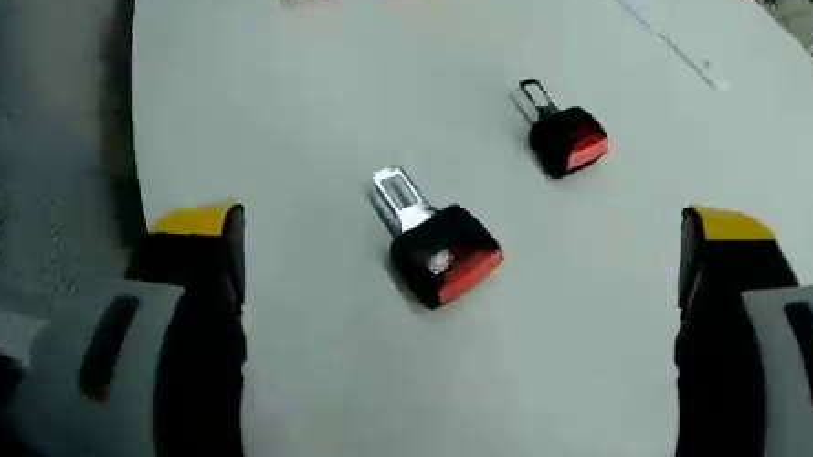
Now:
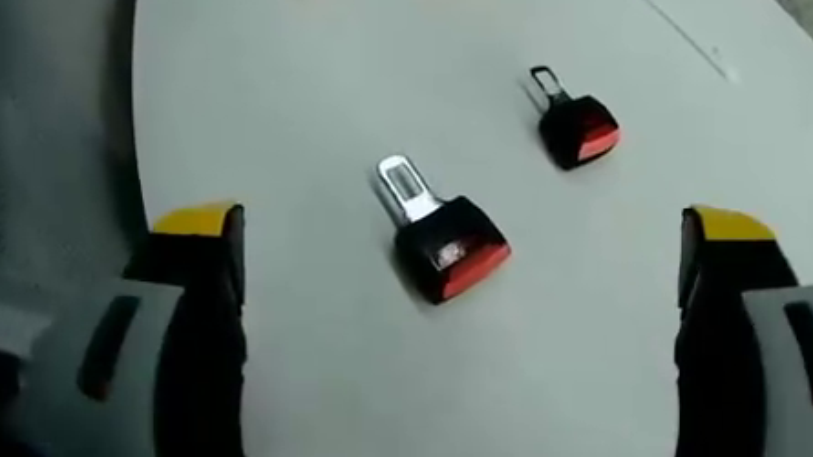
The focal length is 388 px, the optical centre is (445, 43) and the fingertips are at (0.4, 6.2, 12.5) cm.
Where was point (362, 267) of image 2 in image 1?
[358, 275]
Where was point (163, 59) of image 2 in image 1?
[159, 76]
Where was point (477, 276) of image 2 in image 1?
[472, 282]
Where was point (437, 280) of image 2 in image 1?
[433, 285]
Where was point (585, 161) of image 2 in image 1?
[574, 170]
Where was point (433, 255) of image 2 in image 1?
[428, 262]
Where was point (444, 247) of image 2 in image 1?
[439, 254]
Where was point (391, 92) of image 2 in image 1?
[384, 106]
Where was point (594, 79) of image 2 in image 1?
[584, 90]
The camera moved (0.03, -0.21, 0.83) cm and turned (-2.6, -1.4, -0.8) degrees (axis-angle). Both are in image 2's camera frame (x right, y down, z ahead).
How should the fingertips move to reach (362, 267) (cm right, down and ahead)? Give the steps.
Same point in image 1: (358, 275)
Lens distortion: too large to triangulate
Depth ≈ 18.3 cm
Right of the camera ≈ -4.5 cm
Down from the camera ≈ 12.3 cm
From the fingertips = (right, down, depth) − fingertips = (-4.5, 12.3, 18.3) − (0.4, 6.2, 12.5) = (-4.9, 6.1, 5.8) cm
Between the fingers? no
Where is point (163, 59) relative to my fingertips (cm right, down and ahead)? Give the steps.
Same point in image 1: (159, 76)
Lens distortion: too large to triangulate
Depth ≈ 23.7 cm
Right of the camera ≈ -21.4 cm
Down from the camera ≈ 1.2 cm
From the fingertips = (right, down, depth) − fingertips = (-21.4, 1.2, 23.7) − (0.4, 6.2, 12.5) = (-21.8, -5.0, 11.2) cm
Between the fingers? no
